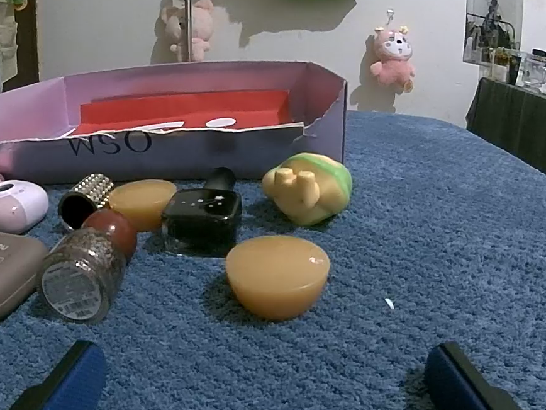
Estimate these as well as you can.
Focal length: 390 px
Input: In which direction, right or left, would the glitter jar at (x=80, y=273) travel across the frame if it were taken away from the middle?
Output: left
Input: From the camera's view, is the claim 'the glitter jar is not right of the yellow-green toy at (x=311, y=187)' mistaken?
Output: no
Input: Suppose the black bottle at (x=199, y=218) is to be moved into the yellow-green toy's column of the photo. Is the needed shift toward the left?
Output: no
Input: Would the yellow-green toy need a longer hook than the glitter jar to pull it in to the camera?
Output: yes
